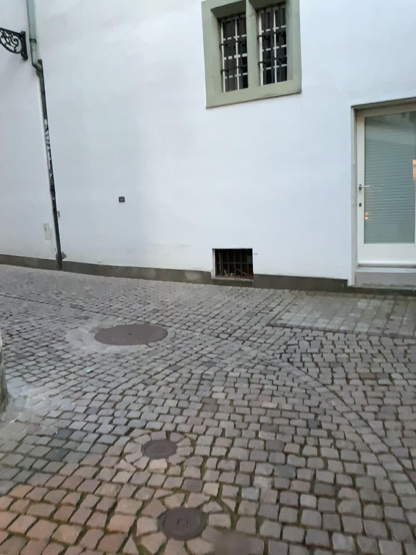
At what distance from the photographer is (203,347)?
14.0 ft

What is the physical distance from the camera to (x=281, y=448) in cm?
252

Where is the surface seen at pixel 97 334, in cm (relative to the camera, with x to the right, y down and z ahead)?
(-110, 63, 463)

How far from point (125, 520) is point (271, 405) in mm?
1336

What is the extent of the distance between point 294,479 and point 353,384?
4.16 ft

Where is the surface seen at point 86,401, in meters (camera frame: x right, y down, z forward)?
(-0.81, 0.87, 3.11)

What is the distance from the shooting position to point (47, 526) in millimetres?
1943

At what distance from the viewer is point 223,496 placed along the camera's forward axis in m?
2.12

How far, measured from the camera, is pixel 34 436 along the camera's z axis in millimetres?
2670

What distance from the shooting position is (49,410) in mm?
2980

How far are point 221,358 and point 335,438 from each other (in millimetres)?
1482

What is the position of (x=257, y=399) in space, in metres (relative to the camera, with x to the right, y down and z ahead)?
(0.35, 0.87, 3.15)

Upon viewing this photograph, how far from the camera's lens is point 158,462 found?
7.89 feet

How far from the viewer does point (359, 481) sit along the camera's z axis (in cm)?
224

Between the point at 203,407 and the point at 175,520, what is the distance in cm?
109

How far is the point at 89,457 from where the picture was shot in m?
2.45
